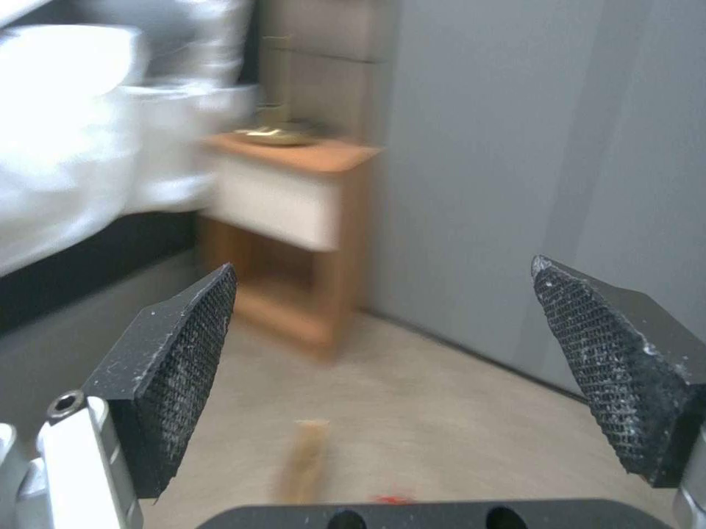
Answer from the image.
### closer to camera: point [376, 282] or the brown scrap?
The brown scrap, I think.

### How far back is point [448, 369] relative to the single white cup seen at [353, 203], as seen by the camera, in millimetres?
This photo doesn't show any single white cup.

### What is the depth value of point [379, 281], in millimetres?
Point [379, 281] sits about 1057 mm away.

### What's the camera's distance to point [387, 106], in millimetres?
Approximately 918 mm.

